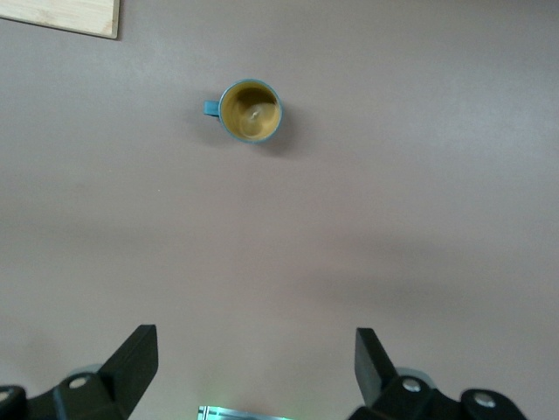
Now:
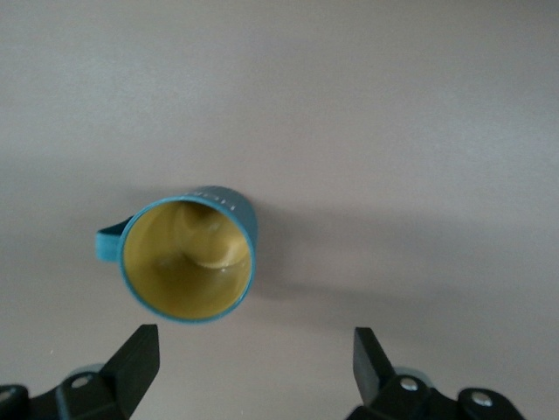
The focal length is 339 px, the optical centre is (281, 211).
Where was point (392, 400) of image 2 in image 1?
on the gripper
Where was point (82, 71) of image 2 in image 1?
[183, 23]
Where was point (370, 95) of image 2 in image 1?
[341, 39]
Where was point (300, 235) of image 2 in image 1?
[302, 120]
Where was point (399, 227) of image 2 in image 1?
[357, 116]
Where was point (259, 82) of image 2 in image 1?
[280, 31]
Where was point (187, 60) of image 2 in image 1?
[241, 18]
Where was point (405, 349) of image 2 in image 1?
[361, 190]
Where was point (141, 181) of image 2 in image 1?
[213, 87]
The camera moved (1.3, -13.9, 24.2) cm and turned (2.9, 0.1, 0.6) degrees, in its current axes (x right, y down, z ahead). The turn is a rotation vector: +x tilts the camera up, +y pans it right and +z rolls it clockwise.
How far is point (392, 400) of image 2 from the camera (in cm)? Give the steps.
In image 1: it moves with the camera, so can't triangulate
Depth: about 9.7 cm
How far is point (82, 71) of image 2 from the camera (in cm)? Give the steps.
In image 1: (183, 23)
Lens distortion: small
With the camera's turn undone = (183, 23) rotated by (-2.9, -0.1, -0.6) degrees = (183, 46)
Shift in x = 183 - 82 = 101 px
Pixels from centre = 183 - 281 = -98 px
Depth = (focal length * move right - pixels from centre * move ahead) / shift = (339 * 1.3 - (-98) * 24.2) / 101 = (440.7 - (-2371.6)) / 101 = 2812.3 / 101 = 27.8 cm
